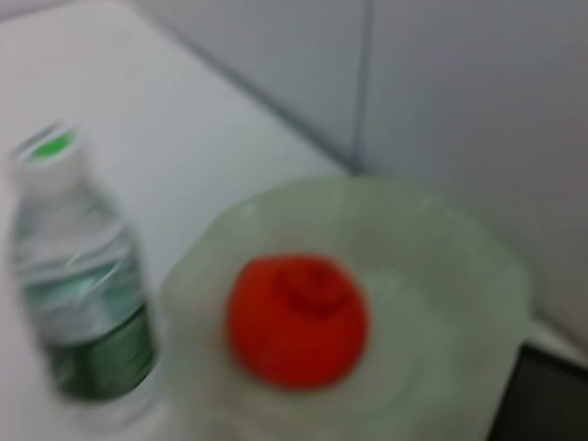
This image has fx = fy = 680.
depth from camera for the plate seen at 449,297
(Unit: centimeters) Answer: ~45.3 centimeters
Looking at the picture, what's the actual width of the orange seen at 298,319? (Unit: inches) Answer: ~3.2 inches
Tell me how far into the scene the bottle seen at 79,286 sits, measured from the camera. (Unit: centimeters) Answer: ~31.8 centimeters
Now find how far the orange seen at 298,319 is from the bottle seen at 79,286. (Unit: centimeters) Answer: ~12.1 centimeters
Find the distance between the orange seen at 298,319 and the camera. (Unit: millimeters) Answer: ~389 millimeters
